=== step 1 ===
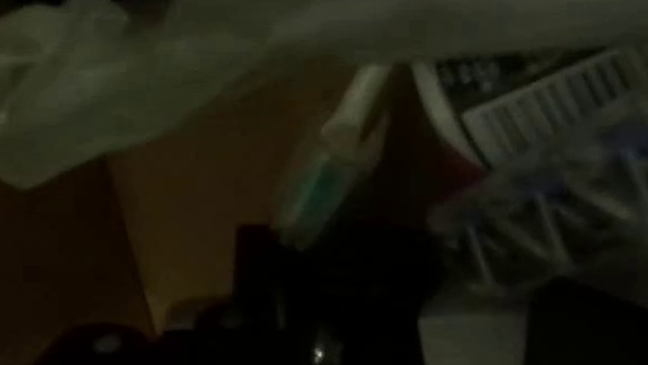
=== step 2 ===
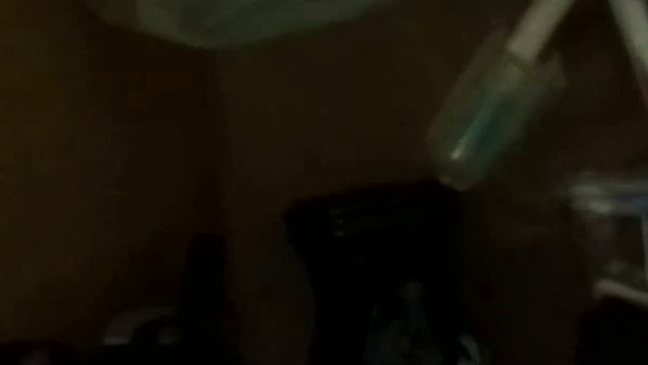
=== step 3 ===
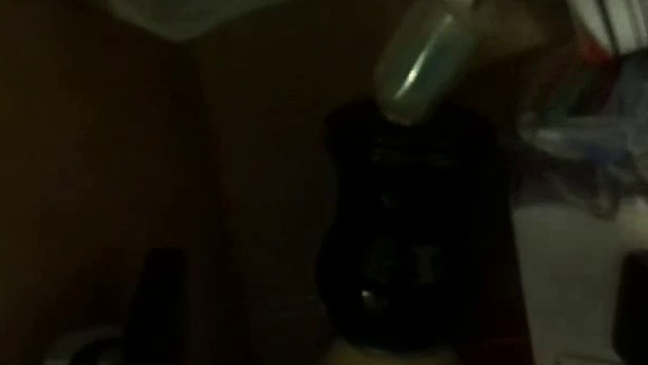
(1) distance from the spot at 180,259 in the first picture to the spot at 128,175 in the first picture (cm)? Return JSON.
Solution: {"value_cm": 2.4}
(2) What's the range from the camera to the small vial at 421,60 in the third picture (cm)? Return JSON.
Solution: {"value_cm": 14.8}
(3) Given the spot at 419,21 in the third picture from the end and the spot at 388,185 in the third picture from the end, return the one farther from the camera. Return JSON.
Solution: {"value": "spot at 388,185 in the third picture from the end"}
